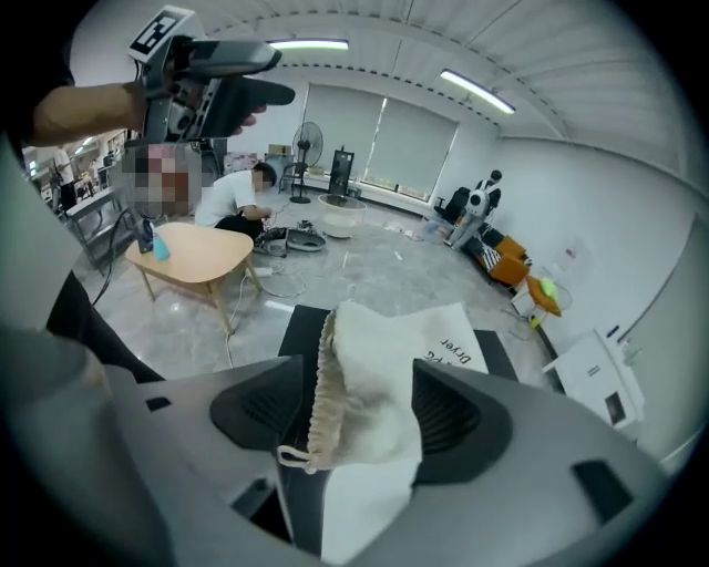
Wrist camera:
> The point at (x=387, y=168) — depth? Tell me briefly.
Close to 346 centimetres.
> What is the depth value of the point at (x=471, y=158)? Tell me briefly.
Roughly 293 centimetres.
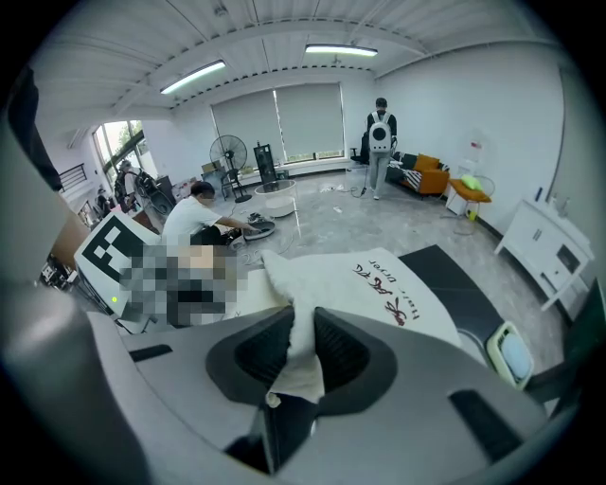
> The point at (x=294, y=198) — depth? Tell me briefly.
Close to 205 centimetres.
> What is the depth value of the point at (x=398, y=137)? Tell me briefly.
Roughly 265 centimetres.
